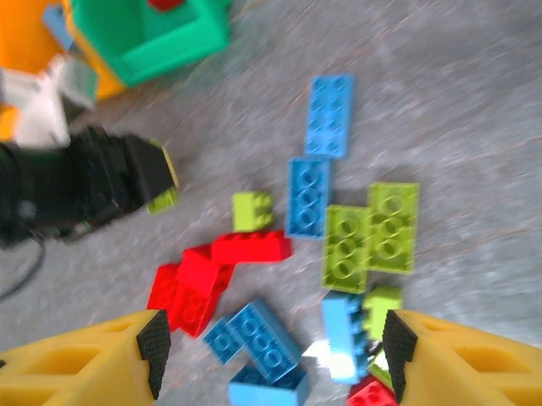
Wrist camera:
Of the light blue studded plastic brick near [249, 389] and the blue lego near [341, 308], how many sit further left in the photo than the blue lego near [341, 308]: none or one?
one

Sweeping across the image from its left edge, which of the chunky red block near [258, 247] or the blue lego near [341, 308] would the gripper draw level with first?
the chunky red block

Rotating the picture 90 degrees counterclockwise, which would sit farther left, the light blue studded plastic brick near [249, 389] or the blue lego near [341, 308]?
the blue lego

